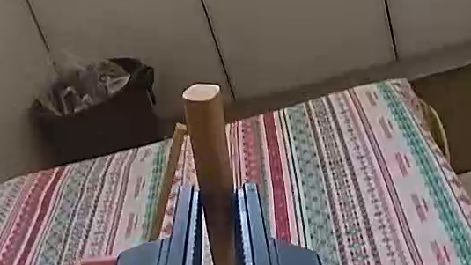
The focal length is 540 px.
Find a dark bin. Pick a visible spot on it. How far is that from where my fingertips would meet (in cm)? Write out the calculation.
Where the fingertips would meet: at (223, 221), depth ≈ 12.9 cm
Dark bin: at (123, 121), depth ≈ 105.9 cm
Forward = object depth - fingertip depth = 105.9 - 12.9 = 93.0 cm
Right of the fingertips ≈ -19.0 cm
Down from the fingertips ≈ 6.2 cm
Total distance = sqrt(forward^2 + right^2 + down^2) = sqrt(93.0^2 + (-19.0)^2 + 6.2^2) = 95.1 cm
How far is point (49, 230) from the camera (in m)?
0.62
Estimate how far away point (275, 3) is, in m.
1.19
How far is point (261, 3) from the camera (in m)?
1.19
